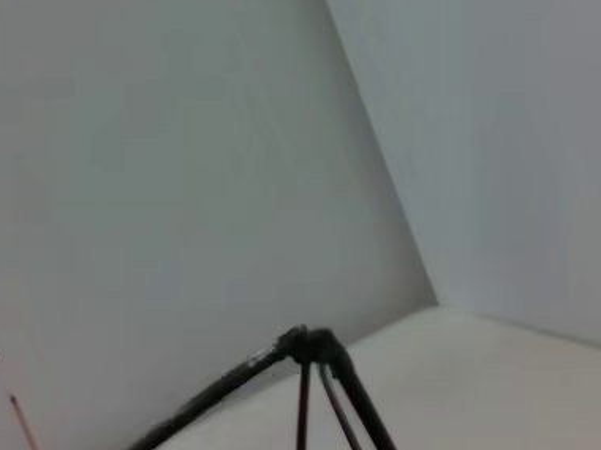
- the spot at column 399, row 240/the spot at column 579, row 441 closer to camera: the spot at column 579, row 441
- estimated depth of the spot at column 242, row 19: 80.1cm
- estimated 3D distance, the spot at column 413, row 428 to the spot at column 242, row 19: 35.8cm
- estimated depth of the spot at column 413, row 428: 70.4cm
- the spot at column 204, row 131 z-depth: 80.1cm
